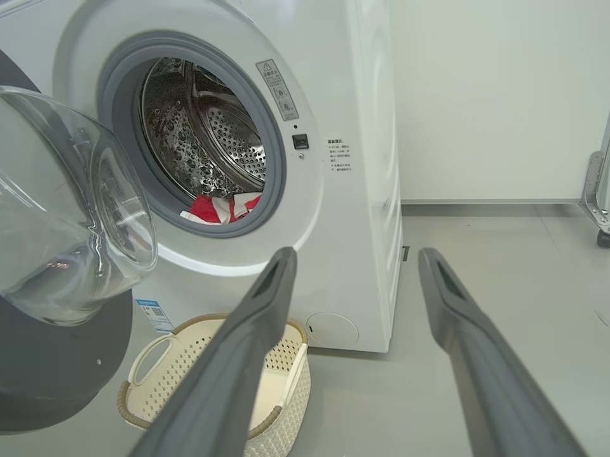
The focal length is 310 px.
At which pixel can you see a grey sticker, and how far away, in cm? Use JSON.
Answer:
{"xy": [276, 89], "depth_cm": 45.0}

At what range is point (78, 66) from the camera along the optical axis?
21.48 inches

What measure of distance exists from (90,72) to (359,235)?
1.621 ft

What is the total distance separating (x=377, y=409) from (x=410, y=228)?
69.8cm

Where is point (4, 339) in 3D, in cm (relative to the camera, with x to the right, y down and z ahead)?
(-25.9, 9.7, 28.6)

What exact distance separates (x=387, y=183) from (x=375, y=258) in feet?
0.602

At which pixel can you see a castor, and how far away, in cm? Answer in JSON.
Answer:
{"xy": [603, 237], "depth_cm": 80.4}

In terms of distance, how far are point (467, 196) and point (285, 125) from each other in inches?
32.12

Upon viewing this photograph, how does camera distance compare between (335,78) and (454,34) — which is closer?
(335,78)

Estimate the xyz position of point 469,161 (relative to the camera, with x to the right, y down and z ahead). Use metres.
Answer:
(0.531, -0.220, 0.974)

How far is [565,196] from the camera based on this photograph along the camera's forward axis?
92.8 centimetres

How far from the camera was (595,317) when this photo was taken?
622 millimetres

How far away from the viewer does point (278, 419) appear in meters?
0.458

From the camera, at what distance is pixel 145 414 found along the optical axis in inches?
20.96

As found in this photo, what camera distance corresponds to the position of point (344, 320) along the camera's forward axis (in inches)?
24.45

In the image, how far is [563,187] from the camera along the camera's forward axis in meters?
0.916

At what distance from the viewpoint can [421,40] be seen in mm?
854

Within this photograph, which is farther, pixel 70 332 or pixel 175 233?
pixel 175 233

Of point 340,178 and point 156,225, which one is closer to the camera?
point 340,178
